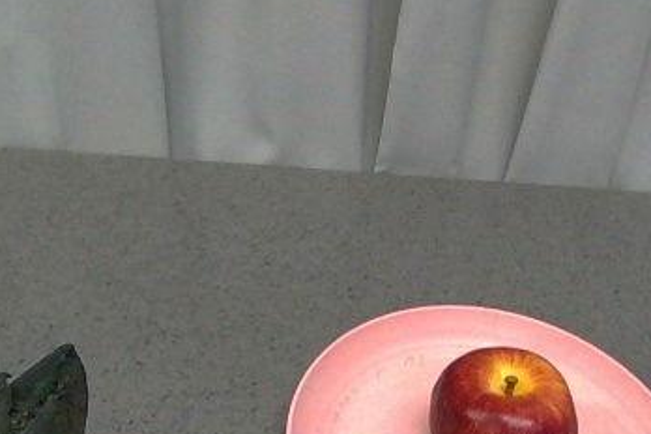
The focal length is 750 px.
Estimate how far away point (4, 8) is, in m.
0.653
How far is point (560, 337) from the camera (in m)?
0.494
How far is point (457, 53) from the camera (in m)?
0.652
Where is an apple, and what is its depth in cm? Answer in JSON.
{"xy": [502, 408], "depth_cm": 37.3}
